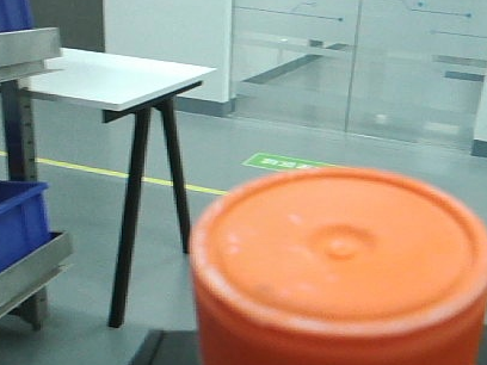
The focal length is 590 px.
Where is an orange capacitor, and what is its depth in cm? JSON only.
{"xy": [345, 344], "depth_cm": 7.0}
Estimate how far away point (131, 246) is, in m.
1.83
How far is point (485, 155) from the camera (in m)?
3.89
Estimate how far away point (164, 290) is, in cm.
205.0
